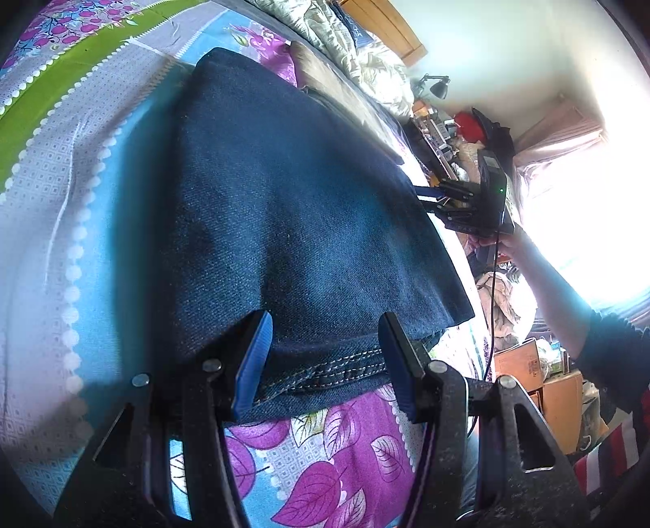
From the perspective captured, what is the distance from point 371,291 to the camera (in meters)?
0.17

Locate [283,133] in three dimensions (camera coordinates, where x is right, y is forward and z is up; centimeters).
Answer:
(-2.7, 16.2, 9.1)

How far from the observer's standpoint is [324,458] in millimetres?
98

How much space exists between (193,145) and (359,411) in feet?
0.58

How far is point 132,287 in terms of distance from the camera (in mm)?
73

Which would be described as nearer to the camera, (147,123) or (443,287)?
(147,123)

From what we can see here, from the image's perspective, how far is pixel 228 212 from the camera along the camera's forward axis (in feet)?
0.36

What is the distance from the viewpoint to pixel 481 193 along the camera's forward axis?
12.10 inches

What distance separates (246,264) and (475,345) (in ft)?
1.74

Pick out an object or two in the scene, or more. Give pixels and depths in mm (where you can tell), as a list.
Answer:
- pale wall [507,48]
- black lamp [439,85]: 1292 mm
- bright window [588,211]
- wooden headboard [389,30]

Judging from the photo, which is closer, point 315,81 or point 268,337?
point 268,337

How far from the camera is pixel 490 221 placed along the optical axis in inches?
11.54

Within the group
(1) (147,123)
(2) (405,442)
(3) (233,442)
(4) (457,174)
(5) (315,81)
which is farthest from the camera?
(4) (457,174)

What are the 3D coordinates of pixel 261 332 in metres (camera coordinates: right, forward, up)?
(-0.023, 0.092, -0.028)

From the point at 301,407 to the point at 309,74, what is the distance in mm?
433

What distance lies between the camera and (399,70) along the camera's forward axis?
47.31 inches

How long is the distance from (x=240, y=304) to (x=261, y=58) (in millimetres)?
353

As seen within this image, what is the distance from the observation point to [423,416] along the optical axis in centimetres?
5.9
